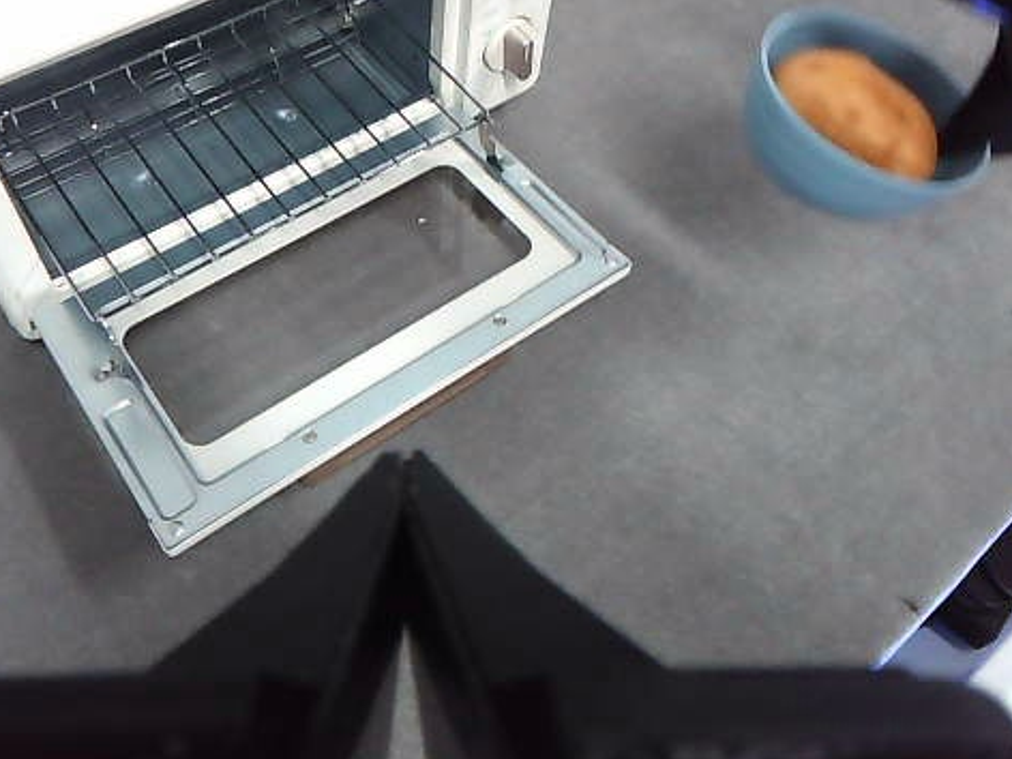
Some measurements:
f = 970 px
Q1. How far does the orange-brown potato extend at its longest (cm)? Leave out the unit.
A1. 9.3

